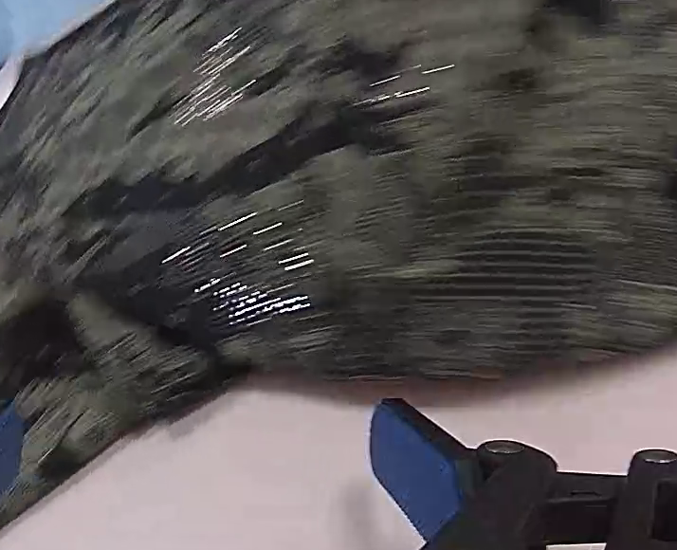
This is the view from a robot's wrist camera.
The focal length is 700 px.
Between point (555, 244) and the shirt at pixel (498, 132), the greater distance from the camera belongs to the shirt at pixel (498, 132).
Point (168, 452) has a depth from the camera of 227mm.
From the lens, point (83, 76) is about 487mm away.
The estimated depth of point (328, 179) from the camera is 268mm.
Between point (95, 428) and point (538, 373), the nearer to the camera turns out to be point (538, 373).
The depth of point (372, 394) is 205mm.
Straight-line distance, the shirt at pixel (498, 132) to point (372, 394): 101mm.
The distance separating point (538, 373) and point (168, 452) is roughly 123mm.
